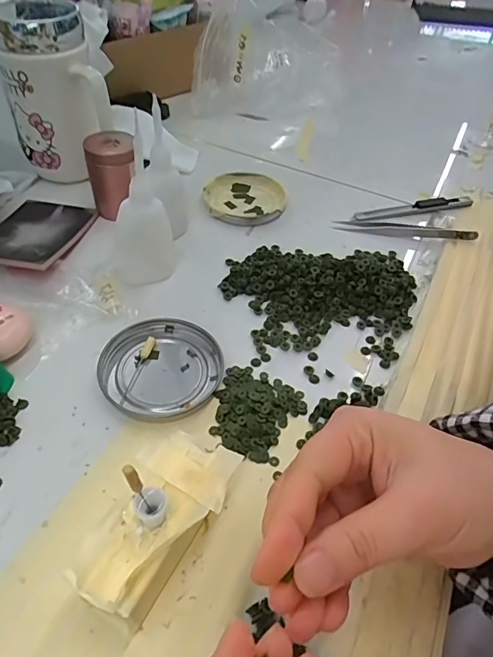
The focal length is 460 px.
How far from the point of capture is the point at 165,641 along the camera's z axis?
0.678 feet

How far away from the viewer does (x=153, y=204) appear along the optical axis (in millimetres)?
333

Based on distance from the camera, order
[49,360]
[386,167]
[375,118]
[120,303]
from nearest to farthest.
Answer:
[49,360], [120,303], [375,118], [386,167]

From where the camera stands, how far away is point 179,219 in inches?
15.63

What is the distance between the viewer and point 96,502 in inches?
9.68

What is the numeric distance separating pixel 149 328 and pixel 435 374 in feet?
0.662

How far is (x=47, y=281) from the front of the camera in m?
0.349

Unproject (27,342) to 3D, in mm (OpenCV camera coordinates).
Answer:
(-147, 9, 306)

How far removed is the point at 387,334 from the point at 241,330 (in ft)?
0.359

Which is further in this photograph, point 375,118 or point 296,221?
point 375,118

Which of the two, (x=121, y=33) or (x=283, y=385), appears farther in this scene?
(x=121, y=33)

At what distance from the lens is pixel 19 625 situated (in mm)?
208

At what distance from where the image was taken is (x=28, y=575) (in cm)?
22.2

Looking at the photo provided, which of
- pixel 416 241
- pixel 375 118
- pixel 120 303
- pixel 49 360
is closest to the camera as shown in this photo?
pixel 49 360

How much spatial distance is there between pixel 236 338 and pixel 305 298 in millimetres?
64

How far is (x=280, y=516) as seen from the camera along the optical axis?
0.168m

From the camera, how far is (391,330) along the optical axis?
0.344m

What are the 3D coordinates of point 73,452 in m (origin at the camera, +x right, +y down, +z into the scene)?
(-0.101, 0.072, 0.266)

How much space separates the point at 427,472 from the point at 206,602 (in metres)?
0.122

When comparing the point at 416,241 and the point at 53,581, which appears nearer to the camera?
the point at 53,581

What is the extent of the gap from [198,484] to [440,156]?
1117mm

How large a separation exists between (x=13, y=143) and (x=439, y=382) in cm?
42.1

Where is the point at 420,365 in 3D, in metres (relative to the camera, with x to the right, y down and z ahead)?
(0.121, 0.026, 0.317)
